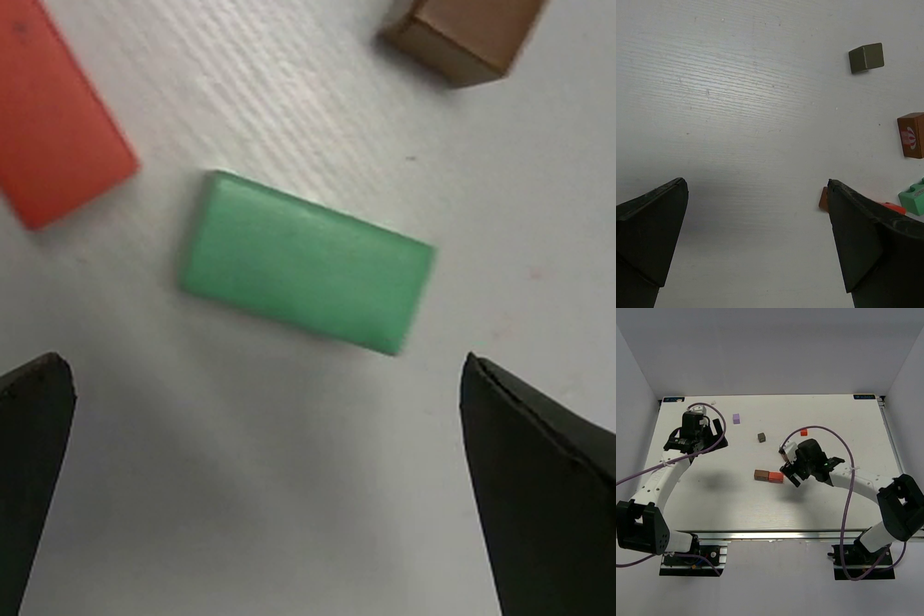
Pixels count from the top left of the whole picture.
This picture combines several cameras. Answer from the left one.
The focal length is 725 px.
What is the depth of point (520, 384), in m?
0.127
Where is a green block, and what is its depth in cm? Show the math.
Location: (307, 260)
Edges: (189, 226), (418, 305)
Span in pixels = √((418 - 189)² + (305 - 226)²) = 242 px
Actual span ≈ 5.9 cm
Depth = focal length · actual span / span in pixels = 725 · 5.9 / 242 = 17.7 cm
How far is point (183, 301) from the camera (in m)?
0.200
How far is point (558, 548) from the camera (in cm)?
9.6
